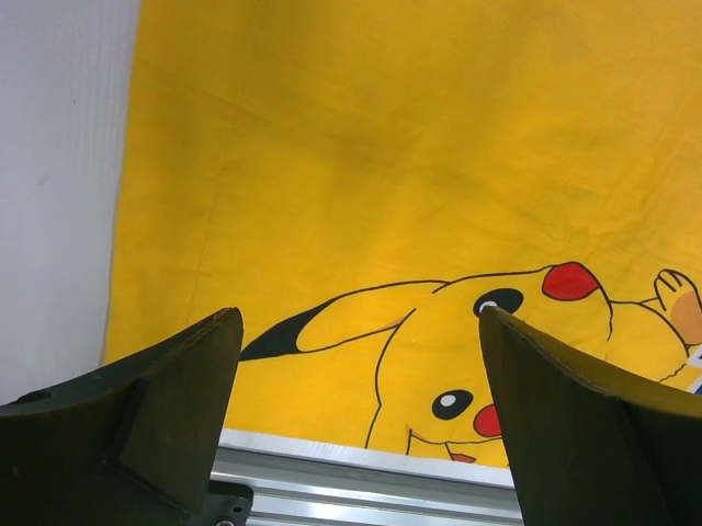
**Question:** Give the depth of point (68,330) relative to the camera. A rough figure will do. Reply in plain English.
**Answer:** Point (68,330) sits 24 cm from the camera.

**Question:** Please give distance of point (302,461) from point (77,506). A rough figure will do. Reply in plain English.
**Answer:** The estimated distance from point (77,506) to point (302,461) is 27 cm.

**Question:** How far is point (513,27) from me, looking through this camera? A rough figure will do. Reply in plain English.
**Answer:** From the look of it, point (513,27) is 19 cm from the camera.

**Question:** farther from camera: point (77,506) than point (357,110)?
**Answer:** No.

